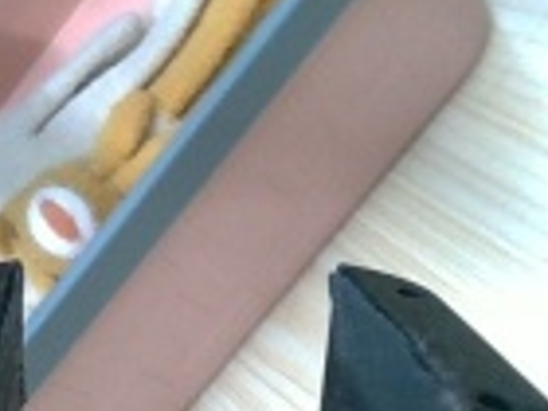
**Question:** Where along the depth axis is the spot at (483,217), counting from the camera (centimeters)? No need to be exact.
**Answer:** The spot at (483,217) sits about 25 centimeters away.

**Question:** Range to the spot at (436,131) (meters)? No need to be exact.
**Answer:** 0.27 meters.

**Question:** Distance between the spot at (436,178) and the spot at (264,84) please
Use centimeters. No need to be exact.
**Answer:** Somewhere around 8 centimeters.

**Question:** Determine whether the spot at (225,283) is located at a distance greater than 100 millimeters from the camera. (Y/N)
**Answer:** Y

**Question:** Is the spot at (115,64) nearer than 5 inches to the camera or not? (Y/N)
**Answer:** N

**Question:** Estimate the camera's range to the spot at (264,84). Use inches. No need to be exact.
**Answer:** Somewhere near 8 inches.

